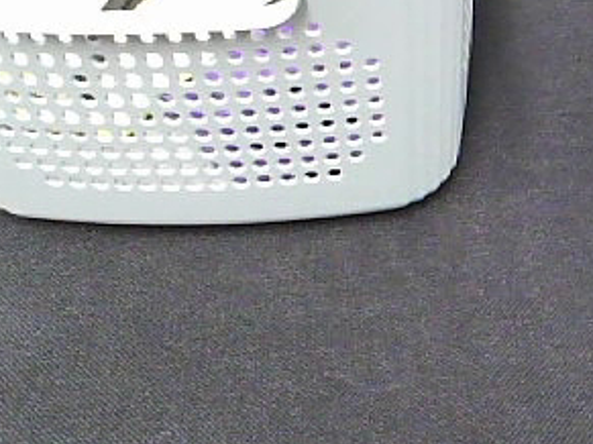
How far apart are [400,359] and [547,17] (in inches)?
8.39

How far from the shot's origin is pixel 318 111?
0.378 meters

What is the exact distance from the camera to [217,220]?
0.432 meters

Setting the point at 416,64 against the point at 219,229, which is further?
the point at 219,229

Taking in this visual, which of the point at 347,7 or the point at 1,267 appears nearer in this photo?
the point at 347,7

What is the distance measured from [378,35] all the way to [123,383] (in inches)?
6.46

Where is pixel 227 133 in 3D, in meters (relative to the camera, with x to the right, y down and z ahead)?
(-0.026, -0.034, 0.390)

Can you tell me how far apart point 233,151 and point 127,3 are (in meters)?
0.069

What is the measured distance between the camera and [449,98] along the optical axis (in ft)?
1.274

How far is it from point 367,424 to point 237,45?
0.143 meters

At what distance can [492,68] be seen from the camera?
1.573ft

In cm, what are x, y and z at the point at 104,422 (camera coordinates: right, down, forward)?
(-7.0, 7.5, 38.5)

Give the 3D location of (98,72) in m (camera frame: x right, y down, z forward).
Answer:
(-0.069, -0.053, 0.371)

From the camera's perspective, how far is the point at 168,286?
0.424m

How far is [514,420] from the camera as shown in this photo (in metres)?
0.359

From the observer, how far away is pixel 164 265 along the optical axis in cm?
43.1

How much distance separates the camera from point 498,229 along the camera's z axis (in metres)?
0.417

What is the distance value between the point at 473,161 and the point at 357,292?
86 mm

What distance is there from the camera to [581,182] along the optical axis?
1.400ft

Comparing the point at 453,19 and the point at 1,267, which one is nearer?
the point at 453,19

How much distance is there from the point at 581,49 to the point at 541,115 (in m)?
0.050
